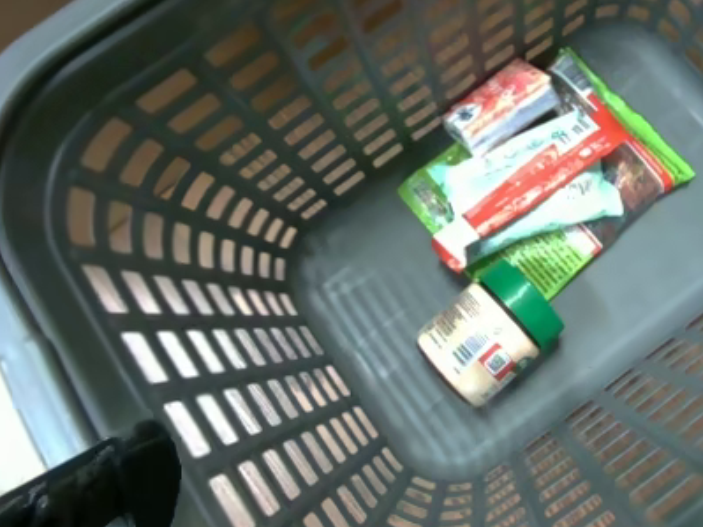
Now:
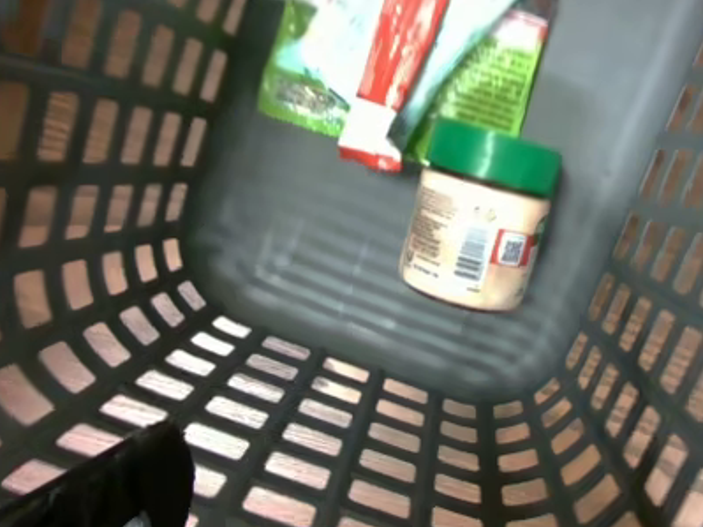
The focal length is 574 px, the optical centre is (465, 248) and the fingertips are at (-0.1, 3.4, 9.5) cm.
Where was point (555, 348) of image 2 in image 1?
[484, 464]
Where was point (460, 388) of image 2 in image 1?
[401, 450]
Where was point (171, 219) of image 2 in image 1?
[304, 217]
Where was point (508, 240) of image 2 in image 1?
[498, 354]
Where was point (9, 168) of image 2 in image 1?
[254, 115]
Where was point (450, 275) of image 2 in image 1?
[448, 352]
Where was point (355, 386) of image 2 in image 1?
[335, 393]
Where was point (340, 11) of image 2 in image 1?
[484, 165]
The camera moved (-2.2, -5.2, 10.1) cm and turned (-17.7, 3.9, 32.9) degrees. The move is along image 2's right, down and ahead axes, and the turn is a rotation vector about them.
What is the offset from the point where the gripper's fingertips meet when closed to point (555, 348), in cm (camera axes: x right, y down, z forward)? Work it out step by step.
Same point in image 1: (484, 464)
Lens distortion: small
Without the rotation = (484, 464) rotated by (17.7, -3.9, -32.9) degrees = (506, 255)
Disparity in y = 255 - 348 = -93 px
Pixels from centre = 255 - 248 = 7 px
Depth = (focal length × move down - pixels from centre × move ahead) / disparity = (574 × (-5.2) - 7 × 10.1) / (-93) = (-2984.8 - 70.7) / (-93) = -3055.5 / (-93) = 32.9 cm
Right of the camera = (x - centre x) × depth / focal length = (555 - 465) × 32.9 / 574 = 5.2 cm
Down from the camera = (y - centre y) × depth / focal length = (348 - 248) × 32.9 / 574 = 5.7 cm
Offset = (right, down, depth) - fingertips = (5.2, 5.7, 32.9) - (-0.1, 3.4, 9.5) = (5.3, 2.3, 23.4) cm
Between the fingers? no
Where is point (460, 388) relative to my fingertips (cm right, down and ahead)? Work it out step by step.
Same point in image 1: (401, 450)
Lens distortion: small
Without the rotation = (401, 450) rotated by (17.7, -3.9, -32.9) degrees = (434, 287)
Disparity in y = 287 - 388 = -101 px
Pixels from centre = 287 - 248 = 39 px
Depth = (focal length × move down - pixels from centre × move ahead) / disparity = (574 × (-5.2) - 39 × 10.1) / (-101) = (-2984.8 - 393.9) / (-101) = -3378.7 / (-101) = 33.5 cm
Right of the camera = (x - centre x) × depth / focal length = (460 - 465) × 33.5 / 574 = -0.3 cm
Down from the camera = (y - centre y) × depth / focal length = (388 - 248) × 33.5 / 574 = 8.2 cm
Offset = (right, down, depth) - fingertips = (-0.3, 8.2, 33.5) - (-0.1, 3.4, 9.5) = (-0.2, 4.8, 24.0) cm
Between the fingers? no
